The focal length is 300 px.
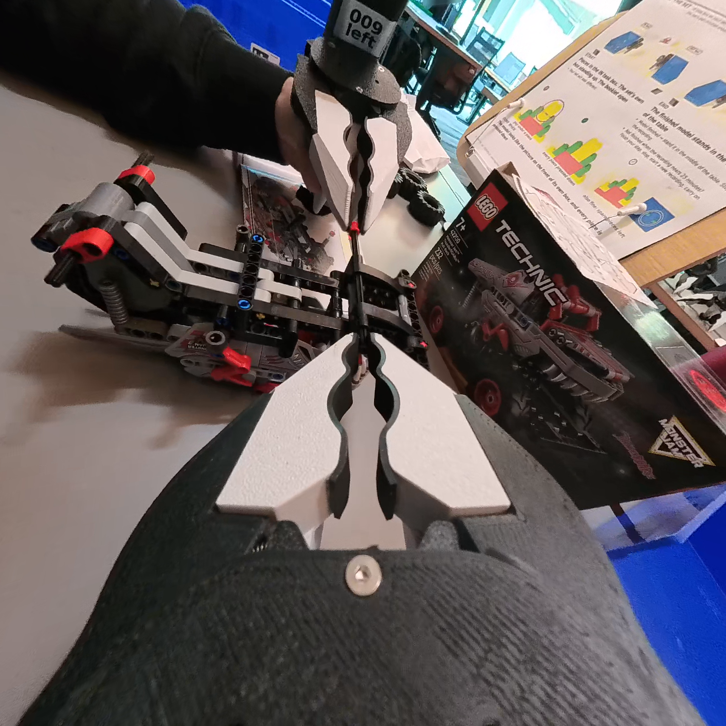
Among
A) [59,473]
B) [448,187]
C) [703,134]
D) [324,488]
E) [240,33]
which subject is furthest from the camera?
[448,187]

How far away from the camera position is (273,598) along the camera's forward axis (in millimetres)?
47

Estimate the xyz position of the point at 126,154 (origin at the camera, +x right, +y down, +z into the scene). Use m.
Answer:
(-0.208, -0.184, 0.268)

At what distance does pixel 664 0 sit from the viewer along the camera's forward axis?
339 mm

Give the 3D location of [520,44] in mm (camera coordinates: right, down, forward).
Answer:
(2357, -4751, 4548)

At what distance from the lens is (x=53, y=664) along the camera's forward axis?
11.2 centimetres

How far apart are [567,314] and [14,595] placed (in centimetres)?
32.1

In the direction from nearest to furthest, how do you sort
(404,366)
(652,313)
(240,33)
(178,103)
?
(404,366) → (652,313) → (178,103) → (240,33)

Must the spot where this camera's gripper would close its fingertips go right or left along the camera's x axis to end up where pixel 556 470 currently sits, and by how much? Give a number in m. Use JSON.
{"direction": "right", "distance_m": 0.145}

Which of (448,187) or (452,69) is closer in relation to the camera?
(448,187)

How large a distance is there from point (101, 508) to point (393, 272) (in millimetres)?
326

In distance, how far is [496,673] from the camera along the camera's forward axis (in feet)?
0.132

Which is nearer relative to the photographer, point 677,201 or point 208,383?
point 208,383

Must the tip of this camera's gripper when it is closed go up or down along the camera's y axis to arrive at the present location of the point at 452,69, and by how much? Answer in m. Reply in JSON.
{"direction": "up", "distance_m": 2.722}

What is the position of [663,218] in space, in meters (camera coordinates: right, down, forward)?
(0.282, -0.136, 0.286)

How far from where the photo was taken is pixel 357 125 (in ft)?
0.783

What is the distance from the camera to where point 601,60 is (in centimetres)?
36.1

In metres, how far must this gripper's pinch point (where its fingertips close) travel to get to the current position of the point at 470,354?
0.168

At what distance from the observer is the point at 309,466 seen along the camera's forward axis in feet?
0.236

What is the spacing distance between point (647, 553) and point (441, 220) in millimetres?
507

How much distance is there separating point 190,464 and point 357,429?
0.524 ft

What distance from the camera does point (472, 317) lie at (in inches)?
11.16

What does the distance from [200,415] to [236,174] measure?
276 mm

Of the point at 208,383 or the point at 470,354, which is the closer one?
the point at 208,383

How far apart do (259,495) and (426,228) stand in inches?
19.24

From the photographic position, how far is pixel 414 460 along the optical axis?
7.3 cm

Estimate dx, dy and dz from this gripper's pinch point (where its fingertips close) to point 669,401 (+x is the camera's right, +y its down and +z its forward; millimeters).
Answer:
(177, 37, 23)
